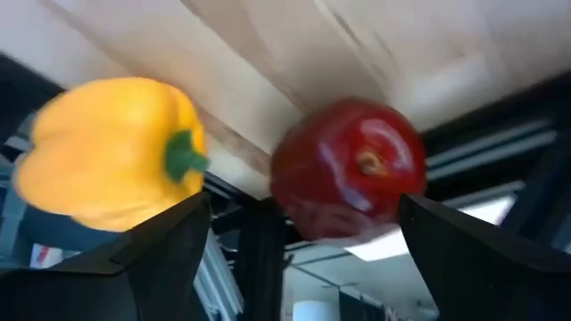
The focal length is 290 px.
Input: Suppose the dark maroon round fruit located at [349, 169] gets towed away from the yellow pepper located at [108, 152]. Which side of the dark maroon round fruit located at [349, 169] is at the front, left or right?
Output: right
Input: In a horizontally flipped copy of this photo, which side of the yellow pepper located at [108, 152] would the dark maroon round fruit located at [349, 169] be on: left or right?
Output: left
